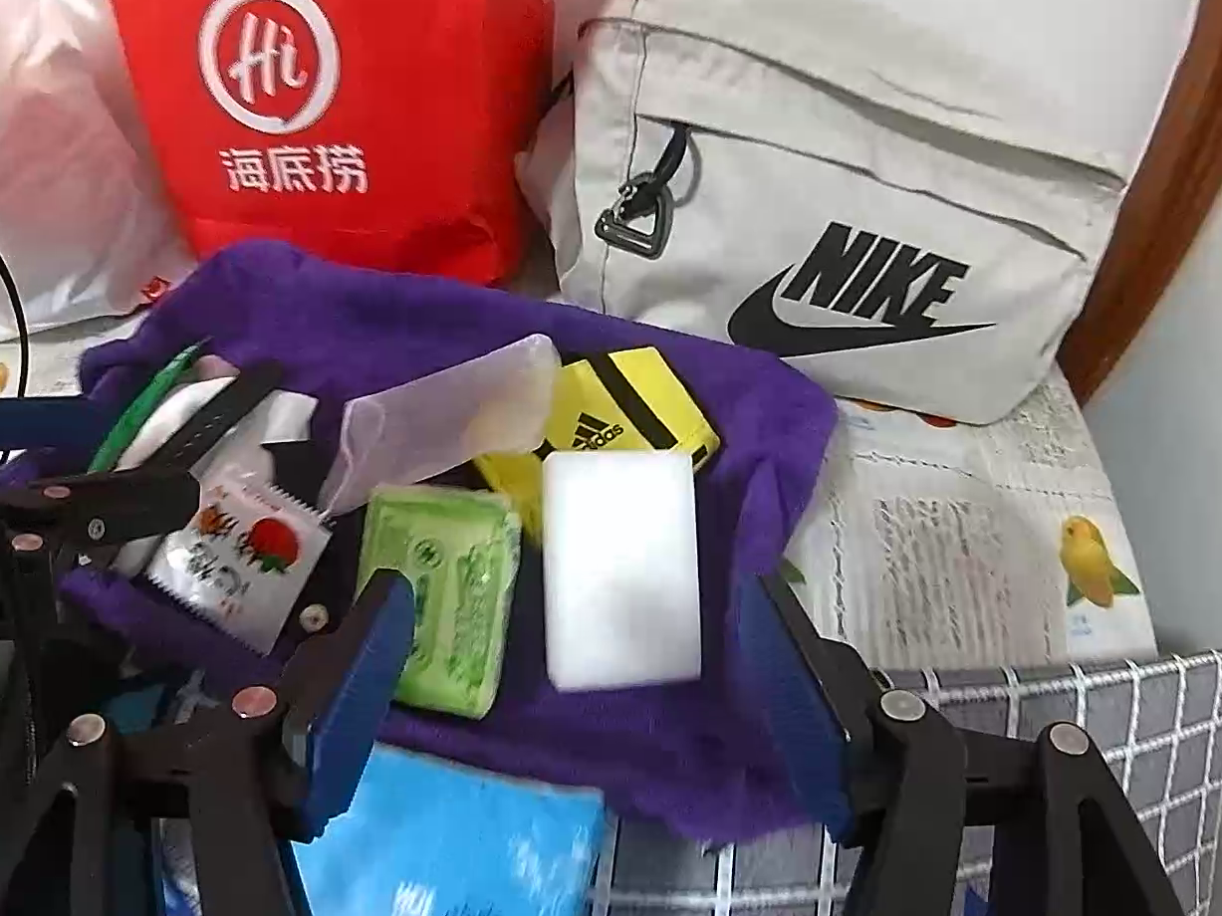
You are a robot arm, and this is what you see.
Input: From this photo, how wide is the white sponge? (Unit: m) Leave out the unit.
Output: 0.052
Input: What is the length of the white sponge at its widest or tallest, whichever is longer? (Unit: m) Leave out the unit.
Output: 0.079
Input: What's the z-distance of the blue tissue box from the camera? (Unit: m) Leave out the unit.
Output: 0.122
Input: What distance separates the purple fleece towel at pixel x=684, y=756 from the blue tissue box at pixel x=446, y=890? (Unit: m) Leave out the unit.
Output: 0.087
